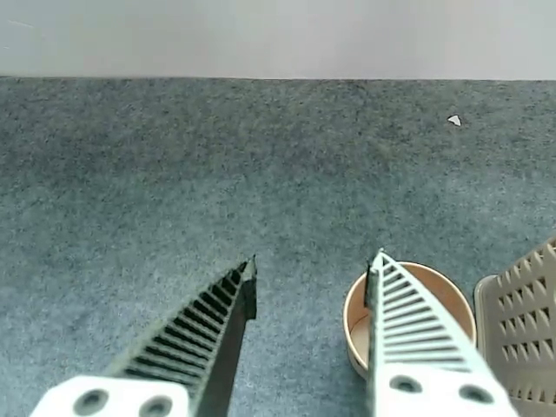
Given pixel (73,375) and pixel (281,125), the farther one from the lens is pixel (281,125).
Going straight from pixel (36,290) to pixel (96,220) covers 0.079 m.
The estimated distance from pixel (442,284) to pixel (73,375) is 0.291 m.
